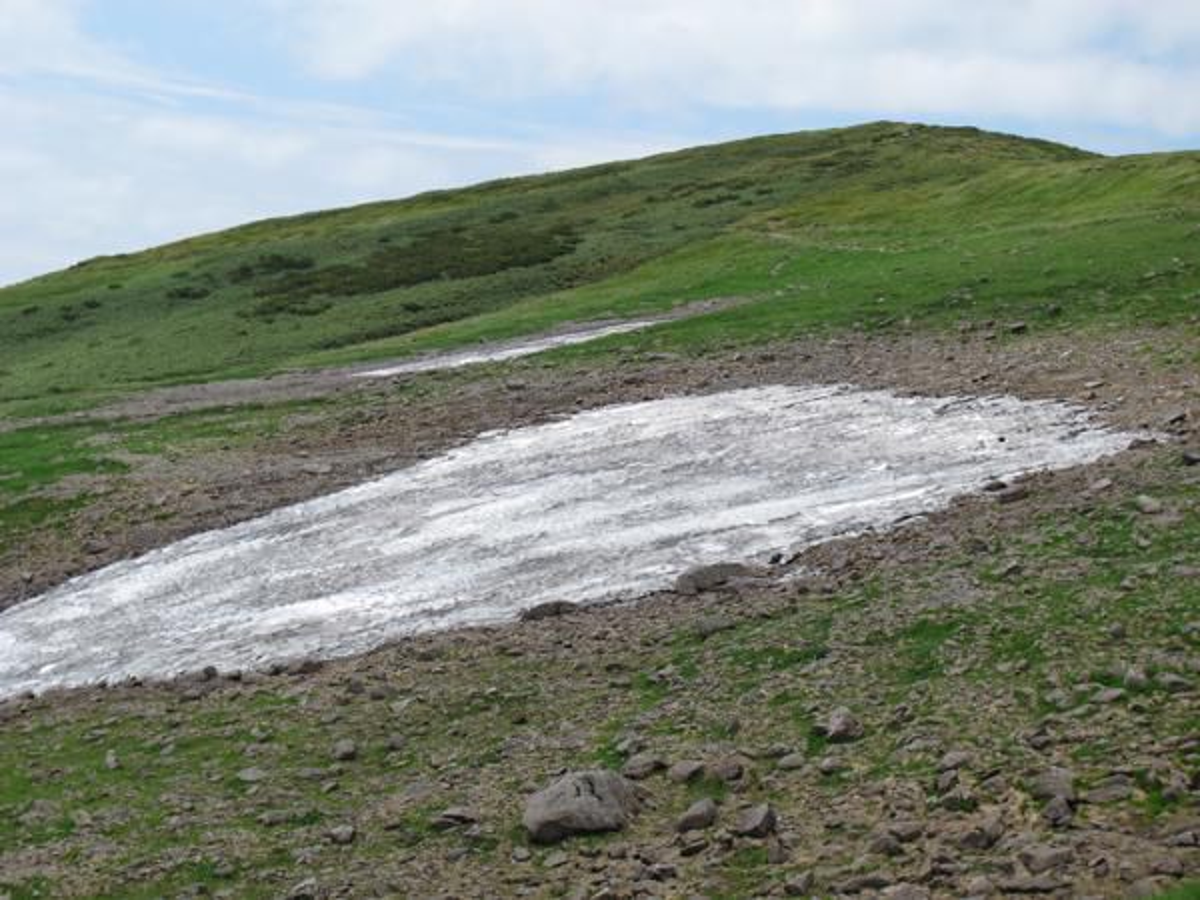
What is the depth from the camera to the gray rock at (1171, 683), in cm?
1380.5
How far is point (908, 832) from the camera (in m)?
12.211
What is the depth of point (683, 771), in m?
14.438
